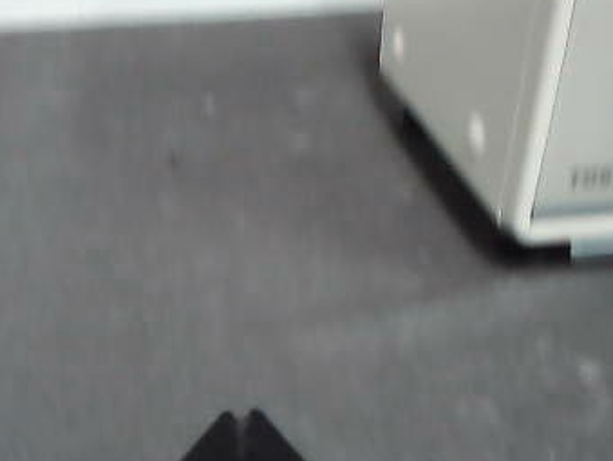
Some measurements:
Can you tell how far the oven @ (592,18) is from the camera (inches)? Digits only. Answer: 11.9
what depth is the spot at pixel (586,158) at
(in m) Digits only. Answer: 0.339
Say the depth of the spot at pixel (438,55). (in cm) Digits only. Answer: 41.4
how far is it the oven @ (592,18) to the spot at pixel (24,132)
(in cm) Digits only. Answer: 34.1
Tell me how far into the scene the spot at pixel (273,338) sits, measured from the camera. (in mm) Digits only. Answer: 335
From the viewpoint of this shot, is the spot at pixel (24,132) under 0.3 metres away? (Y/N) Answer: N
